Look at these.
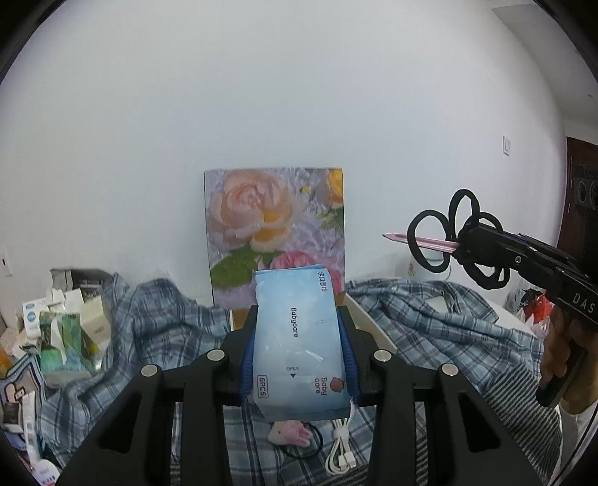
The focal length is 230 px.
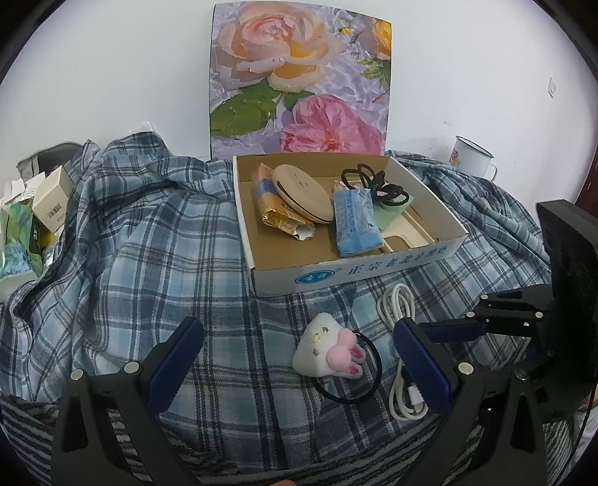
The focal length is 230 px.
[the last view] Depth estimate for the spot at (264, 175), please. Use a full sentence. Along the camera's viewing axis, the spot at (264, 175) is 22.4 cm out.
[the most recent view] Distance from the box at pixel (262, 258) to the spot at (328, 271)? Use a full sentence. Taking depth into account, the spot at (328, 271) and the box at pixel (262, 258) are 6.6 cm apart.
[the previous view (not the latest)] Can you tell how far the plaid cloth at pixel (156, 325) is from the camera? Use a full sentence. Measured from the camera, the plaid cloth at pixel (156, 325) is 34.0 cm away.
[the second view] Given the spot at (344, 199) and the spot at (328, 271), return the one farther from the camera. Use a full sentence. Between the spot at (344, 199) and the spot at (328, 271), the one lying at greater depth is the spot at (344, 199).
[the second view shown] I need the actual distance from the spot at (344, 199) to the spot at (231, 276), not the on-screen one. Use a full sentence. As the crow flies, the spot at (344, 199) to the spot at (231, 276) is 13.1 cm.
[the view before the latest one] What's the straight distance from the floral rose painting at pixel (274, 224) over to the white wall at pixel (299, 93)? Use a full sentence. Measured point to point, the floral rose painting at pixel (274, 224) and the white wall at pixel (299, 93) are 30.6 cm apart.
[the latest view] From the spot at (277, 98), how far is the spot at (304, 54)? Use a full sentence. The segment joining the spot at (277, 98) and the spot at (304, 54) has a length of 8.7 cm.
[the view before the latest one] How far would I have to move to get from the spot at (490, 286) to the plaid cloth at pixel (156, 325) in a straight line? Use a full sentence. Measured point to point, the spot at (490, 286) and the plaid cloth at pixel (156, 325) are 46.1 cm apart.
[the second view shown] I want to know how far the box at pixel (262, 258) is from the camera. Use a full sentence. The box at pixel (262, 258) lies at roughly 20.5 cm from the camera.
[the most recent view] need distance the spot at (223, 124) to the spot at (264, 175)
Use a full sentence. Taking depth into account, the spot at (223, 124) and the spot at (264, 175) are 15.5 cm apart.
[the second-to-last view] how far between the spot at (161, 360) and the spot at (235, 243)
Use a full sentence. From the spot at (161, 360) to the spot at (235, 243) it is 27.0 cm.
